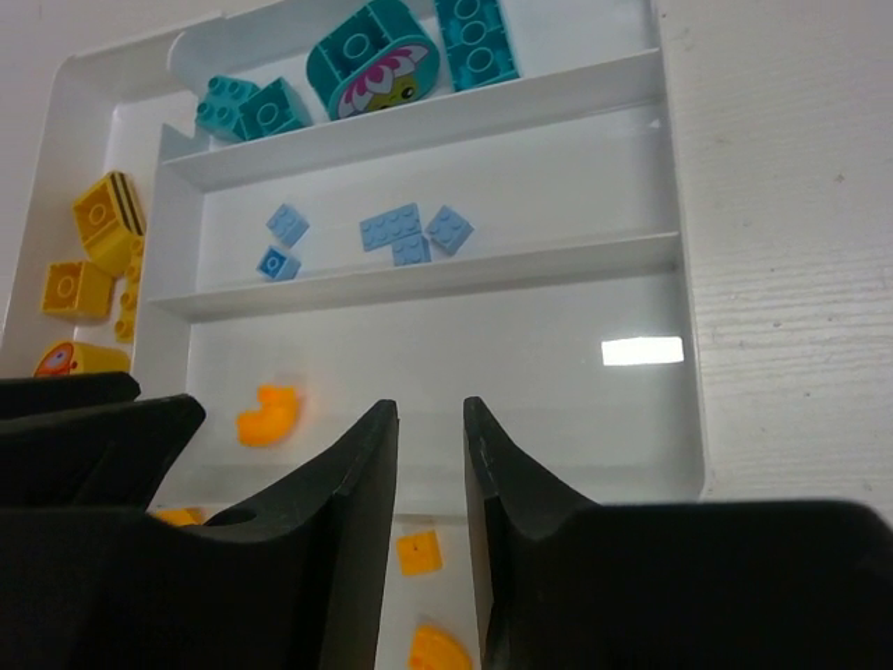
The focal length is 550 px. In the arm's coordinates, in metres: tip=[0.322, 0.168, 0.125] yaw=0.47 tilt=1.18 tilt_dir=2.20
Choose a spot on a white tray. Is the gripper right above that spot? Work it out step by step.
White tray: at (556, 161)
Going straight down, the gripper lands at: (520, 441)
Offset right in the image ~ 0.025 m
Offset up in the image ~ 0.129 m
Image right, in the arm's axes = (cos(yaw), sin(yaw)) = (cos(0.47), sin(0.47)) = (0.892, 0.453)
Image up, in the arm's axes = (-sin(yaw), cos(yaw)) = (-0.453, 0.892)
Move = offset right * image right + offset up * image up = 0.025 * (0.892, 0.453) + 0.129 * (-0.453, 0.892) = (-0.036, 0.126) m
Target = tip + move = (0.322, 0.168) + (-0.036, 0.126) = (0.286, 0.294) m
Distance to move = sqrt((-0.036)**2 + 0.126**2) = 0.131 m
Lined up (within 0.02 m)? 0.131 >= 0.02, so no
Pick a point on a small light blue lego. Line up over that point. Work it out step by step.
Small light blue lego: at (286, 224)
Going straight down, the gripper lands at: (520, 441)
Offset right in the image ~ -0.116 m
Offset up in the image ~ 0.117 m
Image right, in the arm's axes = (cos(yaw), sin(yaw)) = (cos(0.47), sin(0.47)) = (0.892, 0.453)
Image up, in the arm's axes = (-sin(yaw), cos(yaw)) = (-0.453, 0.892)
Move = offset right * image right + offset up * image up = -0.116 * (0.892, 0.453) + 0.117 * (-0.453, 0.892) = (-0.156, 0.052) m
Target = tip + move = (0.322, 0.168) + (-0.156, 0.052) = (0.166, 0.220) m
Distance to move = sqrt((-0.156)**2 + 0.052**2) = 0.164 m
Lined up before the move (within 0.02 m)? 0.164 >= 0.02, so no
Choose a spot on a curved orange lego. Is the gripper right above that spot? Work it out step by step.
Curved orange lego: at (261, 426)
Going straight down, the gripper lands at: (520, 441)
Offset right in the image ~ -0.126 m
Offset up in the image ~ 0.012 m
Image right, in the arm's axes = (cos(yaw), sin(yaw)) = (cos(0.47), sin(0.47)) = (0.892, 0.453)
Image up, in the arm's axes = (-sin(yaw), cos(yaw)) = (-0.453, 0.892)
Move = offset right * image right + offset up * image up = -0.126 * (0.892, 0.453) + 0.012 * (-0.453, 0.892) = (-0.118, -0.046) m
Target = tip + move = (0.322, 0.168) + (-0.118, -0.046) = (0.204, 0.122) m
Distance to move = sqrt((-0.118)**2 + (-0.046)**2) = 0.127 m
Lined up (within 0.02 m)? 0.127 >= 0.02, so no
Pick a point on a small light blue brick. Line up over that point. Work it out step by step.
Small light blue brick: at (380, 231)
Going straight down, the gripper lands at: (520, 441)
Offset right in the image ~ -0.066 m
Offset up in the image ~ 0.107 m
Image right, in the arm's axes = (cos(yaw), sin(yaw)) = (cos(0.47), sin(0.47)) = (0.892, 0.453)
Image up, in the arm's axes = (-sin(yaw), cos(yaw)) = (-0.453, 0.892)
Move = offset right * image right + offset up * image up = -0.066 * (0.892, 0.453) + 0.107 * (-0.453, 0.892) = (-0.107, 0.066) m
Target = tip + move = (0.322, 0.168) + (-0.107, 0.066) = (0.215, 0.234) m
Distance to move = sqrt((-0.107)**2 + 0.066**2) = 0.126 m
Lined up before the move (within 0.02 m)? 0.126 >= 0.02, so no
